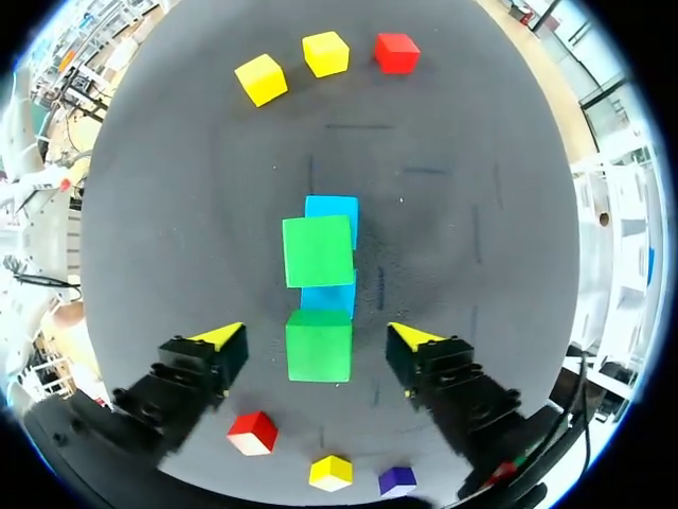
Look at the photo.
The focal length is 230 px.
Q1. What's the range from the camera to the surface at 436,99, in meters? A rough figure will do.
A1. 0.15

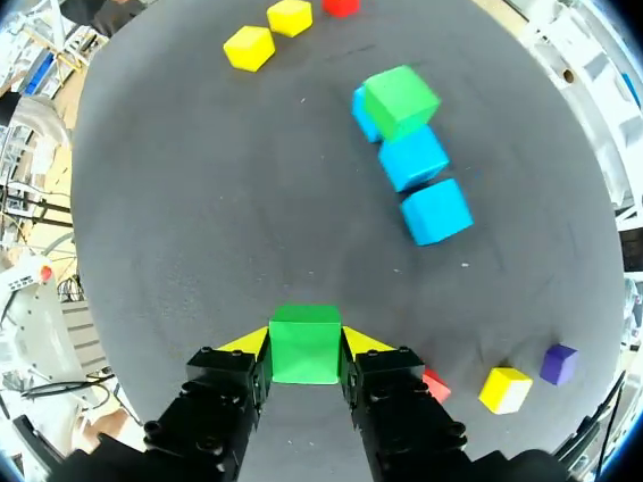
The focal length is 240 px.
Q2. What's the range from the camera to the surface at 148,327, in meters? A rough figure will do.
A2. 0.16

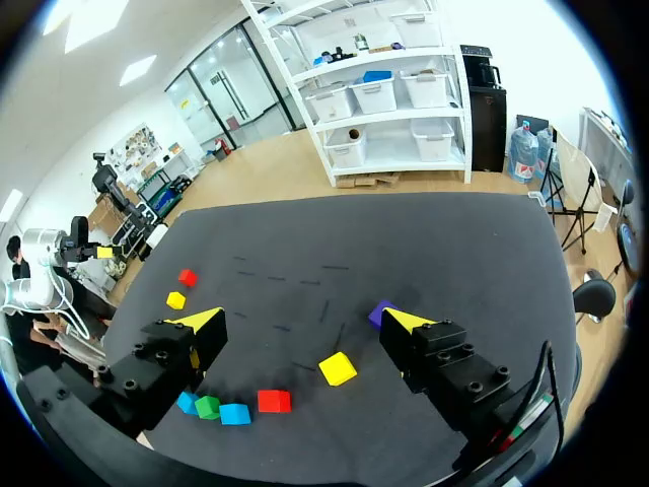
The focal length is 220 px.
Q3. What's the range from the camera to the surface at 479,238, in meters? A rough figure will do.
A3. 0.26

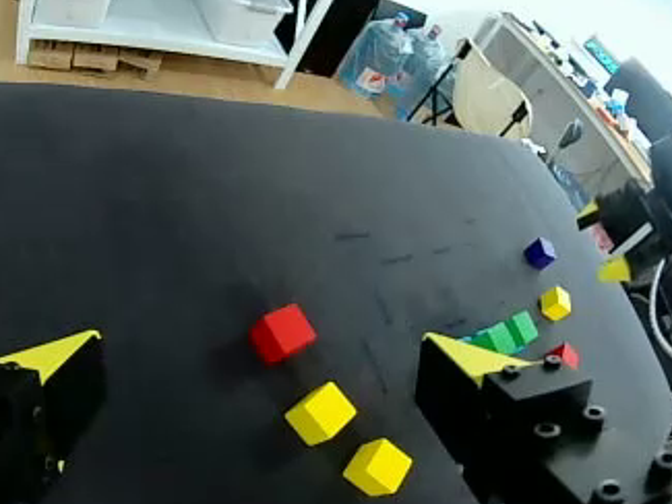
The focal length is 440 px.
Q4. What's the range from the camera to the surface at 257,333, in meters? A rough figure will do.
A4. 0.30

